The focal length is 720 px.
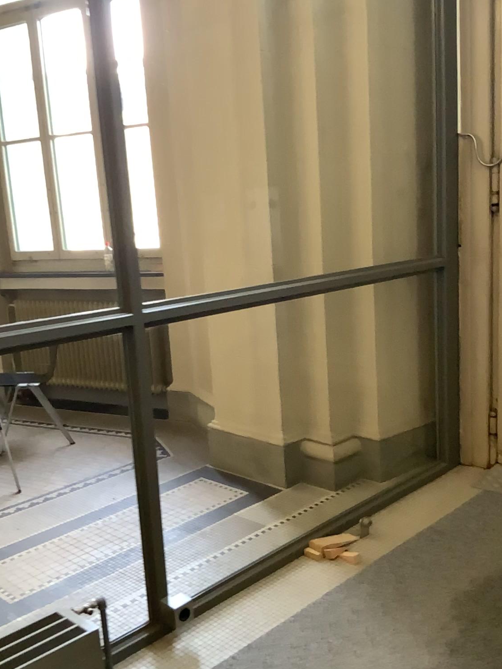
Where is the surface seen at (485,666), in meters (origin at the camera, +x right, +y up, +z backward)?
(0.73, -1.04, -2.20)

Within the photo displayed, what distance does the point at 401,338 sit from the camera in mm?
3886

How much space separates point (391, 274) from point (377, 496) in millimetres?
1101

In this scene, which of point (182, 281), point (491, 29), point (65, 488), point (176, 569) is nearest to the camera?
point (176, 569)

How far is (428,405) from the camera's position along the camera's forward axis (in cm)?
406

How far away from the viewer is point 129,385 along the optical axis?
94.7 inches

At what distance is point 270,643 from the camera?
94.8 inches

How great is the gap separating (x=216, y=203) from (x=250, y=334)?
735 millimetres

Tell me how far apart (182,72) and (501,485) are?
121 inches

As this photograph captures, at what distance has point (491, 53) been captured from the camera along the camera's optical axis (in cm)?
351

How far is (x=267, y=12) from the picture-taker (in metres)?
3.54

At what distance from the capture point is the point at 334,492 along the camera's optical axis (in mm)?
3658

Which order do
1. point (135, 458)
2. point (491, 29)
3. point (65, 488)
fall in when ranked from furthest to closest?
point (65, 488) > point (491, 29) > point (135, 458)

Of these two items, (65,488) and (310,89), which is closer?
(310,89)

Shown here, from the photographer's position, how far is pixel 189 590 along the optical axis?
267cm

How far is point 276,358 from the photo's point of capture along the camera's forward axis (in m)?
3.74

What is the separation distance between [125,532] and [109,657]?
1071mm

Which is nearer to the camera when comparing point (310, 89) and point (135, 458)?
point (135, 458)

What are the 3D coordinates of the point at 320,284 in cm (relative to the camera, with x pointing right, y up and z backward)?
(29, 21, -299)

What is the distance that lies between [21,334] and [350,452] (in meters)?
2.17

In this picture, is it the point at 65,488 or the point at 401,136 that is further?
the point at 65,488

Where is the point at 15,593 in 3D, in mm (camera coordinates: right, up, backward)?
(-949, -1041, -2872)

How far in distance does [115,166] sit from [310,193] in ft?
5.22
